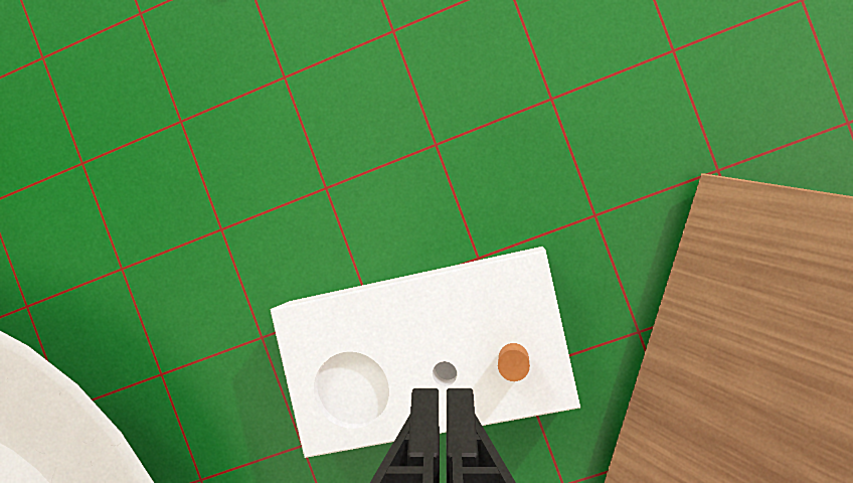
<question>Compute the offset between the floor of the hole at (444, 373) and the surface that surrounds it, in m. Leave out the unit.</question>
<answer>0.006</answer>
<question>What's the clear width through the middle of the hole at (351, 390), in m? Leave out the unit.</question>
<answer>0.021</answer>
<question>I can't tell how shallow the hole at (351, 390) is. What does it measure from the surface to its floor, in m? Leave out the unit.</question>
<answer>0.003</answer>
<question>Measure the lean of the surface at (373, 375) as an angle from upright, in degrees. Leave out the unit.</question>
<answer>90</answer>
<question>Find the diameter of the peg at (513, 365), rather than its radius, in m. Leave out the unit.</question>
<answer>0.008</answer>
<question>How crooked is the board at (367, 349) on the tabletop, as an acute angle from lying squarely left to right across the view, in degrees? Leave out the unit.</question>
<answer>13</answer>
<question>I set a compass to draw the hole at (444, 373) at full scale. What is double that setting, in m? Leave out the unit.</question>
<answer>0.007</answer>
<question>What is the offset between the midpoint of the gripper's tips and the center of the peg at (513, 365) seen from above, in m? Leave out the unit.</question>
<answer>0.016</answer>
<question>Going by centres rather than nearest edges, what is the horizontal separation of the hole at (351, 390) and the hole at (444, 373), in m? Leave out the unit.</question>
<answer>0.025</answer>
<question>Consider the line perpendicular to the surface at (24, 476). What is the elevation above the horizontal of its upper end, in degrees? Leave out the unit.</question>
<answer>90</answer>
